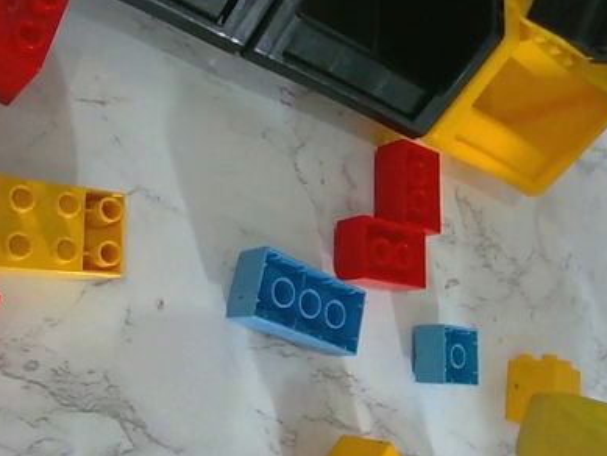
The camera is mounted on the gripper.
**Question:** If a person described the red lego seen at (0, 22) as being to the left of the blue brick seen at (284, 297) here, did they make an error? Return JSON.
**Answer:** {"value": "no"}

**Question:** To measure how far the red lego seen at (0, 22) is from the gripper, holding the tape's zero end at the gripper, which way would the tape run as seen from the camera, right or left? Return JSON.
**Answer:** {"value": "left"}

